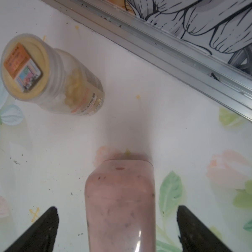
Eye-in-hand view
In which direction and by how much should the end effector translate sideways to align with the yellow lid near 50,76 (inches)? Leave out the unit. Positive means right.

-1.7

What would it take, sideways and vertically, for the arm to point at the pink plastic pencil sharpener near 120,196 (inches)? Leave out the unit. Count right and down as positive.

(0.1, -0.2)

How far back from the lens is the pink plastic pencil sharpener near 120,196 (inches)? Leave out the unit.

3.9

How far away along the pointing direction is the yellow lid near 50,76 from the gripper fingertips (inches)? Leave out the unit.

1.3

